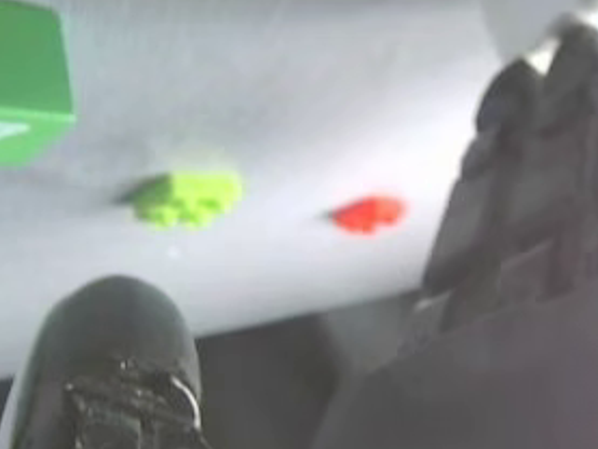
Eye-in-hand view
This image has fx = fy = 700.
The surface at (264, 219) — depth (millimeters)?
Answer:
482
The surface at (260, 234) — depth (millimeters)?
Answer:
519
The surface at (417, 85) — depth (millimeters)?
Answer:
324
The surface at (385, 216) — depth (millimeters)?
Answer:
542
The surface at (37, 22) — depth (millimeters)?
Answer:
217
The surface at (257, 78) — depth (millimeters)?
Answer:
288
